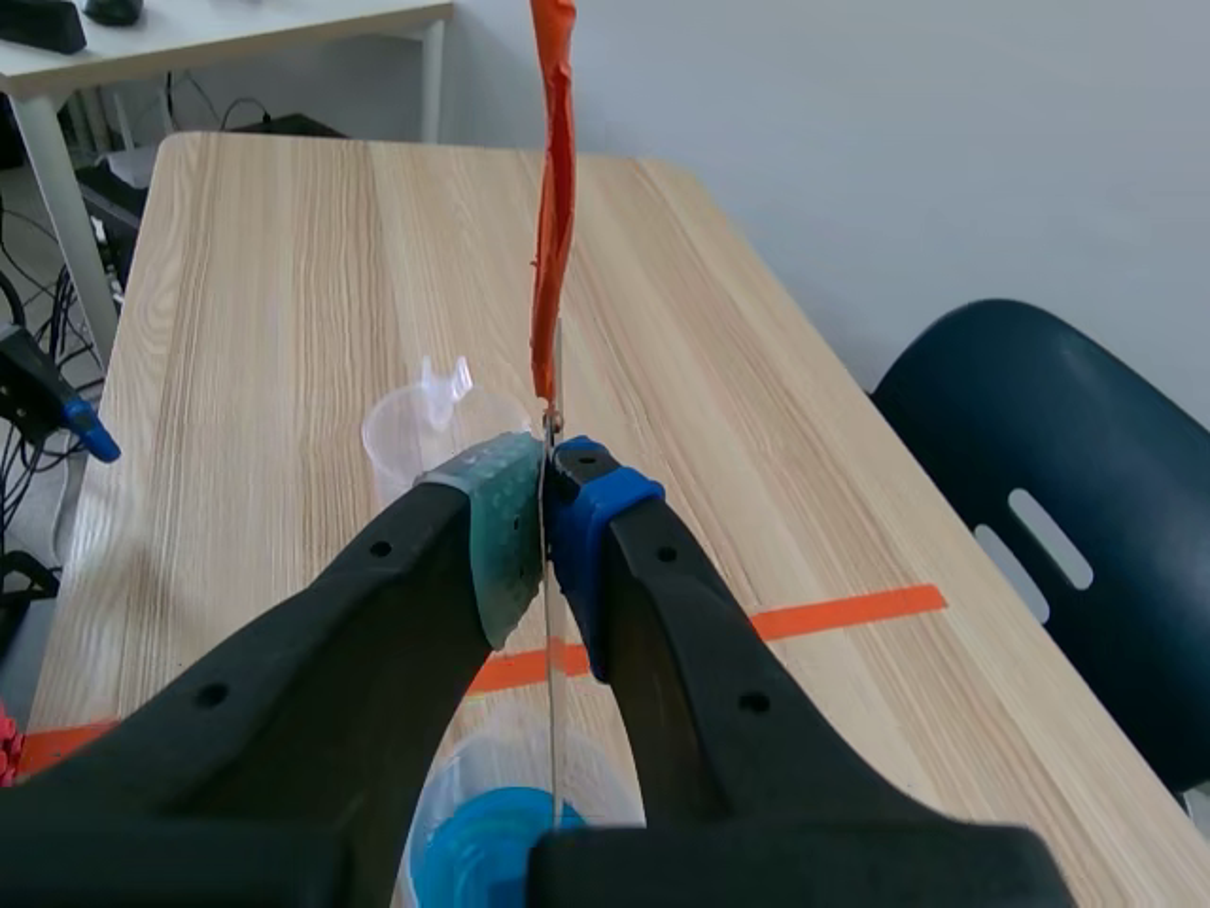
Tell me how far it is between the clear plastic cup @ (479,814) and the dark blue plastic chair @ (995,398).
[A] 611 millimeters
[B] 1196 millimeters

[A] 611 millimeters

